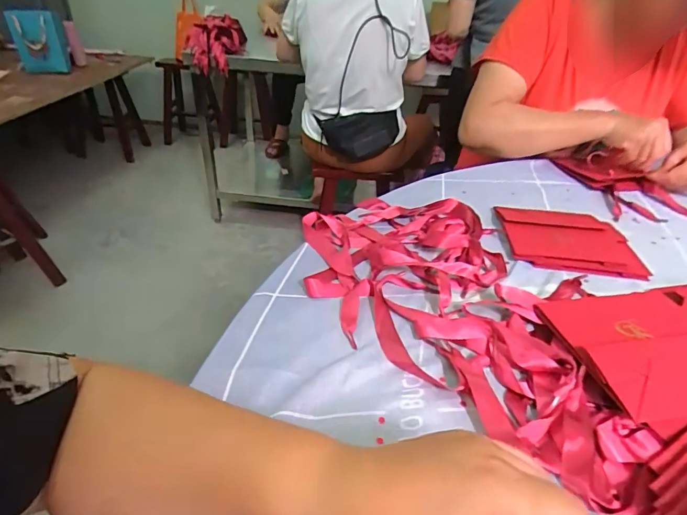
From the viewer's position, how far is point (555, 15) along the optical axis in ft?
2.42

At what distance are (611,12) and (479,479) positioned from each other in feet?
2.78

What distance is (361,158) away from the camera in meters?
1.44

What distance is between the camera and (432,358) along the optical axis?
391 mm

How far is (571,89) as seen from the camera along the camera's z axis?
768 mm

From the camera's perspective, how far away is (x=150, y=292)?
1980mm

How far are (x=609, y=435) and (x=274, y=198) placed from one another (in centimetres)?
195.5

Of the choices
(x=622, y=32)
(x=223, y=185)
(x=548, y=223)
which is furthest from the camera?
(x=223, y=185)

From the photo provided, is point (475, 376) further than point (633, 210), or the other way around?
point (633, 210)

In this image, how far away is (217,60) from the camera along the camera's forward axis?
5.676ft

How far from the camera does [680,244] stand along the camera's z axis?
593 millimetres

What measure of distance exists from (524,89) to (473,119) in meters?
0.10

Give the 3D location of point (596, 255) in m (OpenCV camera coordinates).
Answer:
(0.318, -0.003, 0.524)

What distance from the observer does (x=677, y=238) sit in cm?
60.1

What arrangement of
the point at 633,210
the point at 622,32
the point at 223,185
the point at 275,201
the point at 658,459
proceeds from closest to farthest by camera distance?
the point at 658,459, the point at 633,210, the point at 622,32, the point at 275,201, the point at 223,185

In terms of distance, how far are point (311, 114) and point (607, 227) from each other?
1.12 m

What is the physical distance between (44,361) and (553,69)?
87.7 centimetres

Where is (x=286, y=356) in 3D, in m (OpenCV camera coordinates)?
(-0.052, 0.090, 0.380)

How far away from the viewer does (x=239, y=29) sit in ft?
6.30

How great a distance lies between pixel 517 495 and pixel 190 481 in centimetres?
16.1

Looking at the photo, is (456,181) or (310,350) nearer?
(310,350)

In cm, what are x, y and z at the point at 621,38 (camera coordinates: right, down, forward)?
(48.8, -38.3, 73.1)

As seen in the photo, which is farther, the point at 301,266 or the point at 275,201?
the point at 275,201
